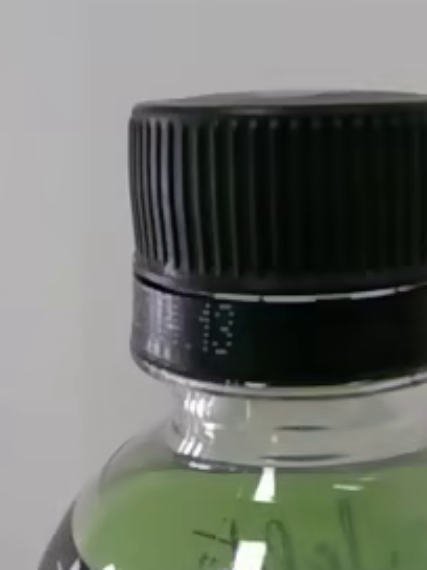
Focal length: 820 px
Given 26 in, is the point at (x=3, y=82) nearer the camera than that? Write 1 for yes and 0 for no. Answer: 1
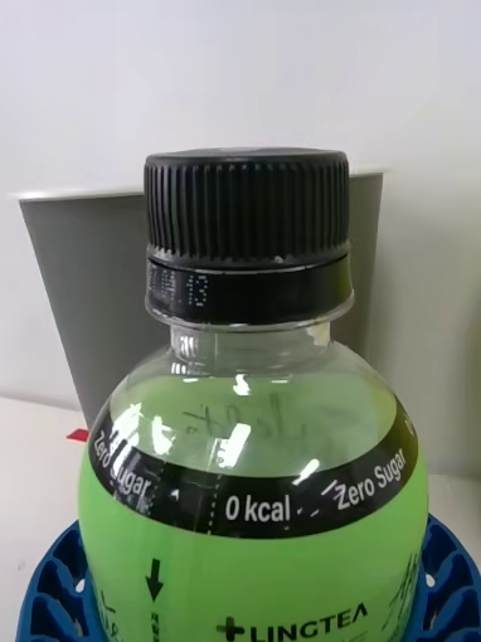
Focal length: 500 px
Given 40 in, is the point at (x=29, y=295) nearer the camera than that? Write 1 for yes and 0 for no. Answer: 1
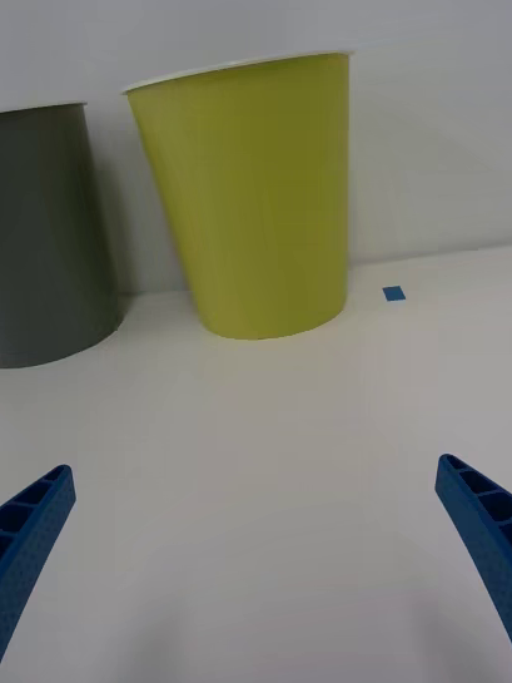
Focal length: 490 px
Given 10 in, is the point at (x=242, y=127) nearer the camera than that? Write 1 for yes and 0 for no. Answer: 0
